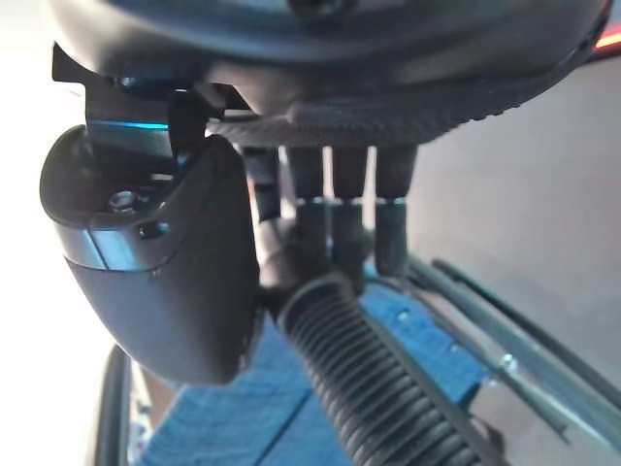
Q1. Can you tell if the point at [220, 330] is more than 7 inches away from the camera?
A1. No.

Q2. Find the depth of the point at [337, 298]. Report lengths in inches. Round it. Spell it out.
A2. Three inches.

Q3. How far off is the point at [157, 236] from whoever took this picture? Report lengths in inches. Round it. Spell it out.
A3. Two inches.

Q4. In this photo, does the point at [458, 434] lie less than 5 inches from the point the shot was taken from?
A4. Yes.

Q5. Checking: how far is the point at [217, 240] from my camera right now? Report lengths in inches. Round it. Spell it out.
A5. Three inches.

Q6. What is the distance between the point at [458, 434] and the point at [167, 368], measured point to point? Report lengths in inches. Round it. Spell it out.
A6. Three inches.

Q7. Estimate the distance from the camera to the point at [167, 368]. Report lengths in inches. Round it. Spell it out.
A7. Three inches.

